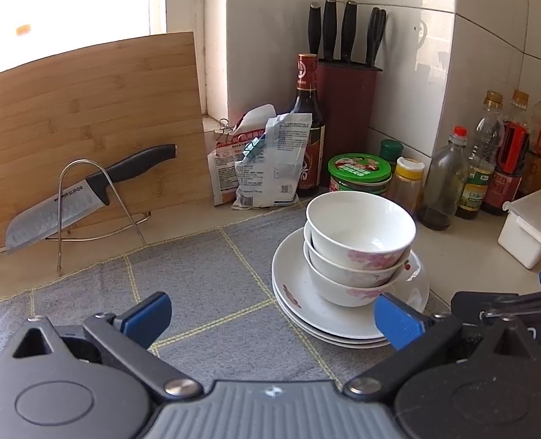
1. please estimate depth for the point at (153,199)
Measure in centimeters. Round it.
41 cm
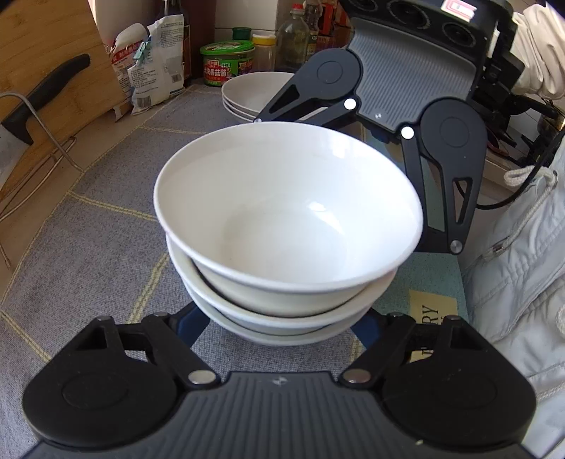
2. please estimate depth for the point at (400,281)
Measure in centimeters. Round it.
20 cm
